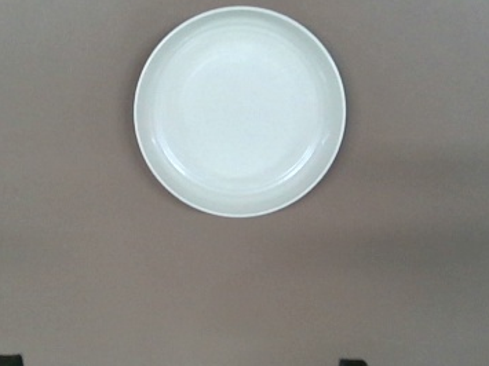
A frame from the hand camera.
the beige plate how wide
Answer in centimetres. A rough figure will do. Just the number. Answer: 20
